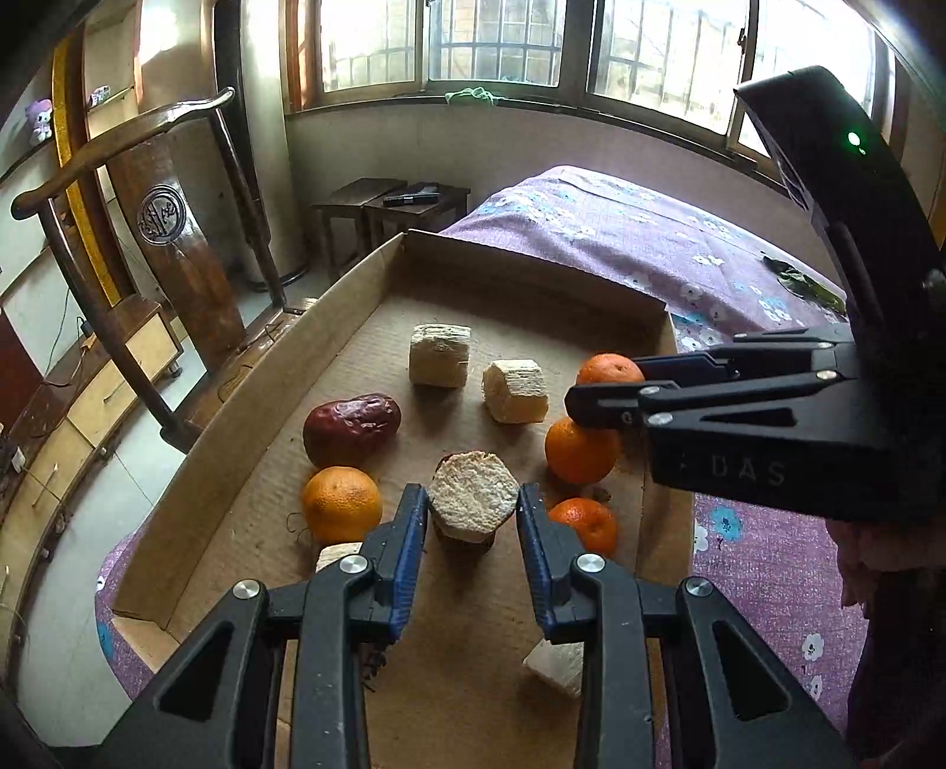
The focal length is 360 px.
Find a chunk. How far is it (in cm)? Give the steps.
Position in the image: (514, 385)
Edge pixels: (513, 360), (516, 423)
Apparent size = √((516 - 513)² + (423 - 360)²) = 63 px
True size ≈ 3.1 cm
Depth = focal length · true size / apparent size = 360 · 3.1 / 63 = 17.7 cm
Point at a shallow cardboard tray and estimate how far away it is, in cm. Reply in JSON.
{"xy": [454, 698], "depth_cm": 10.5}
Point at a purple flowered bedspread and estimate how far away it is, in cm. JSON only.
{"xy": [612, 228], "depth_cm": 41.0}
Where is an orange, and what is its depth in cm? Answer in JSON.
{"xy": [340, 497], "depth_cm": 12.6}
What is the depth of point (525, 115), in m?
1.005
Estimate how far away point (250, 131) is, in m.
1.011
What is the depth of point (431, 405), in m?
0.194
